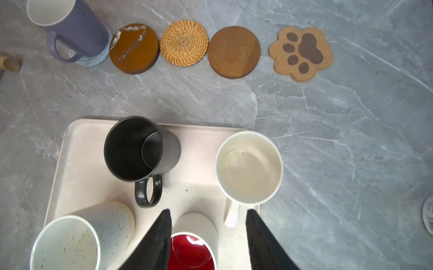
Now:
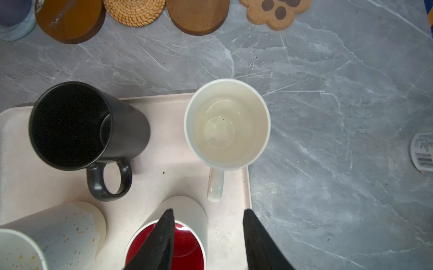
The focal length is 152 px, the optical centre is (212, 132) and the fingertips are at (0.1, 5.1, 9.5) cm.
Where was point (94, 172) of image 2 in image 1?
[140, 184]
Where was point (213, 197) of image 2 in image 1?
[229, 224]
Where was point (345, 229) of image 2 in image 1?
out of view
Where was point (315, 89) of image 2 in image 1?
[330, 138]
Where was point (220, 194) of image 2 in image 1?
[234, 223]
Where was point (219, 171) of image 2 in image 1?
[236, 203]
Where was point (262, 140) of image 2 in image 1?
[275, 185]
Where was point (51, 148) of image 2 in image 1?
[114, 161]
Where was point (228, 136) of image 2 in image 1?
[246, 174]
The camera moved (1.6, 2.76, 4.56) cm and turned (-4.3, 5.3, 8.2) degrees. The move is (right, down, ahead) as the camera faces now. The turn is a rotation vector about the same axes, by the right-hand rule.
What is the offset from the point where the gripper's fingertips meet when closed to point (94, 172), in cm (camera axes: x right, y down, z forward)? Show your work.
Same point in image 1: (140, 184)
Lens distortion: small
Without the rotation = (140, 184) rotated by (4.3, -5.3, -8.2) degrees = (132, 185)
Shift in x = 132 - 94 = 38 px
Pixels from centre = 132 - 212 = -80 px
Depth = (focal length · move right - pixels from centre · move ahead) / shift = (152 · 1.6 - (-80) · 4.56) / 38 = (243.2 - (-364.8)) / 38 = 608 / 38 = 16.0 cm
Right of the camera ≈ -12.4 cm
Down from the camera ≈ 4.0 cm
Offset = (right, down, depth) - fingertips = (-12.4, 4.0, 16.0) - (0.1, 5.1, 9.5) = (-12.5, -1.1, 6.5) cm
Is that point where the fingertips would close? no
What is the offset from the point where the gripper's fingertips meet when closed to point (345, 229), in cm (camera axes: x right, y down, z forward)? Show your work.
Same point in image 1: out of view, so can't triangulate
Estimated depth ≈ 23.8 cm
Right of the camera ≈ 21.0 cm
Down from the camera ≈ 14.3 cm
Offset = (right, down, depth) - fingertips = (21.0, 14.3, 23.8) - (0.1, 5.1, 9.5) = (20.9, 9.2, 14.3) cm
Is that point where the fingertips would close? no
